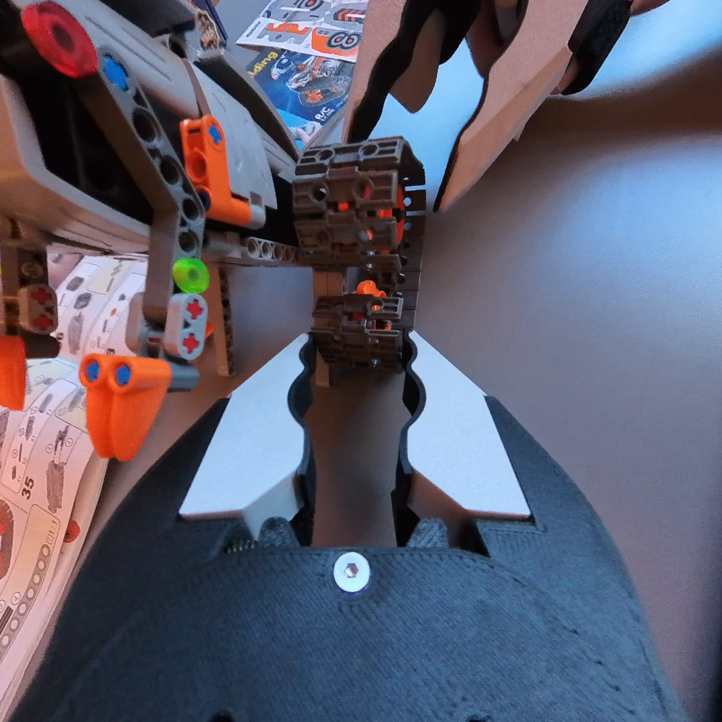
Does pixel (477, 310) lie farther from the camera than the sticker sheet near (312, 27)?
No
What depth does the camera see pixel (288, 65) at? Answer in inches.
Pixel (288, 65) lies at roughly 10.3 in from the camera.
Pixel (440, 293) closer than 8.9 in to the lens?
Yes
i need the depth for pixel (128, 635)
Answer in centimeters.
The distance from the camera to pixel (128, 635) is 4.4 cm.
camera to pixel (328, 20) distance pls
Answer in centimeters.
Pixel (328, 20) lies at roughly 27.0 cm from the camera.
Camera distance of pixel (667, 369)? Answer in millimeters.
The camera is separated from pixel (667, 369) by 138 mm.
